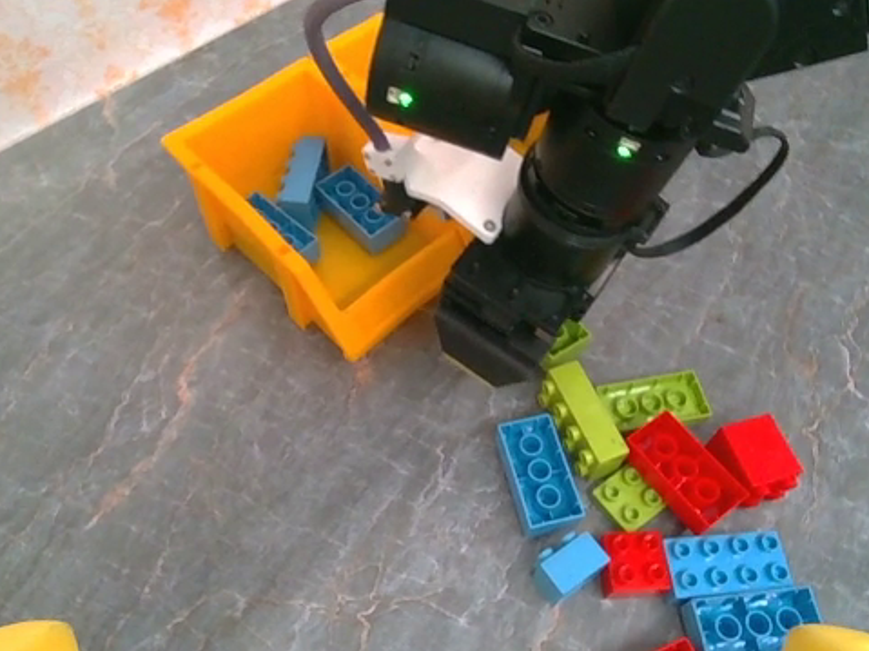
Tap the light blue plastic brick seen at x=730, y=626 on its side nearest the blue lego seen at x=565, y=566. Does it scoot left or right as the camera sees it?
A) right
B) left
A

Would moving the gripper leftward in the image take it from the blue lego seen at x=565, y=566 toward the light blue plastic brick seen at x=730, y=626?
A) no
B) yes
A

